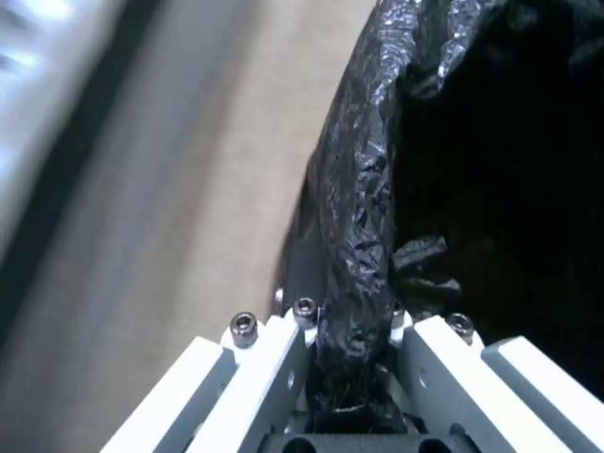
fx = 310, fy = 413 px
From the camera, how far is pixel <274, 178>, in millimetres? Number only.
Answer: 562
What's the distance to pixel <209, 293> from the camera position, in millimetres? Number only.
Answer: 495
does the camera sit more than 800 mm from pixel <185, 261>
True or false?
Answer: false
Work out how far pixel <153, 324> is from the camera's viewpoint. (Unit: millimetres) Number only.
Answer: 491
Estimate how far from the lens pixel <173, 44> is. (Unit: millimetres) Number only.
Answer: 553
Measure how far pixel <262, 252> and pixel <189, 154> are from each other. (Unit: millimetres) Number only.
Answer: 244
